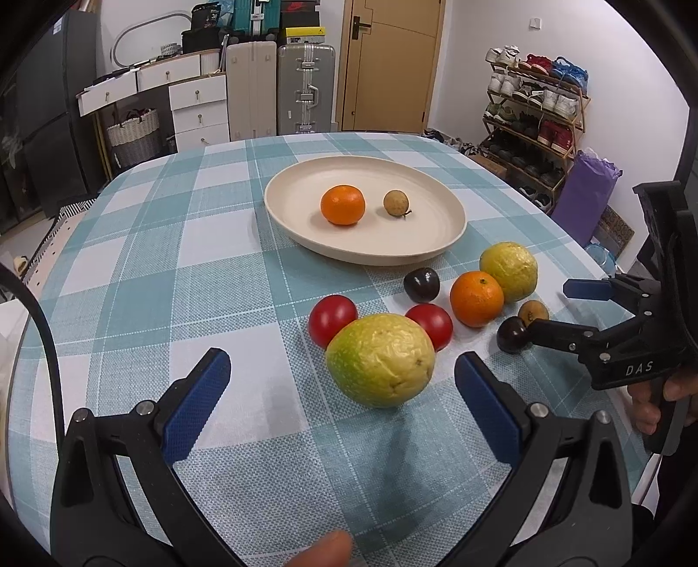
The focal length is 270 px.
Is the spot at pixel <299, 261> less than 100 mm out from the lens? Return a boolean. -> False
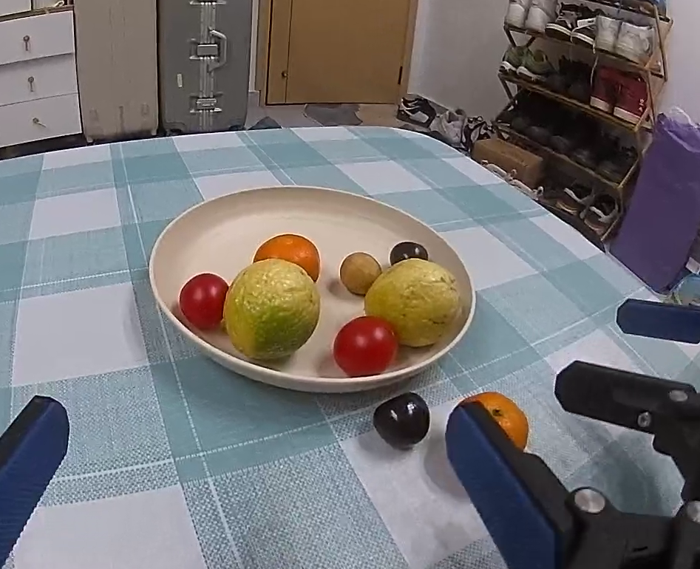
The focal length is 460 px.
Is the spot at pixel <408, 448> less than 100 mm out from the lens? Return a boolean. -> False
